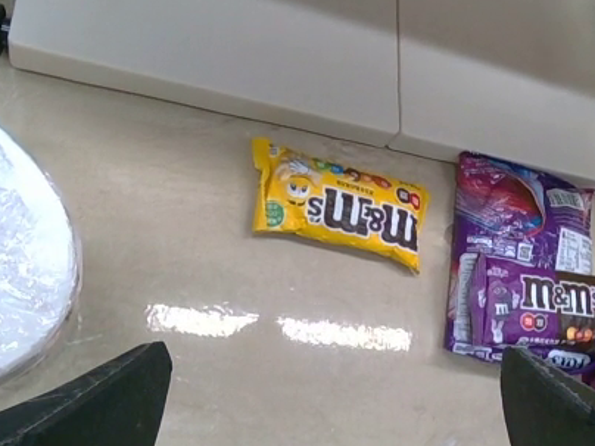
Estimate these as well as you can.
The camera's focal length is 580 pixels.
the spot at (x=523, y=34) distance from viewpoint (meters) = 0.45
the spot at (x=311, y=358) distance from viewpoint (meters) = 0.35
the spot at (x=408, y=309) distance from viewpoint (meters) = 0.38
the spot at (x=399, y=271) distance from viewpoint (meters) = 0.38
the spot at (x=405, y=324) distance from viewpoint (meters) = 0.37
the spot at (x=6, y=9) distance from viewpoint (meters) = 0.34
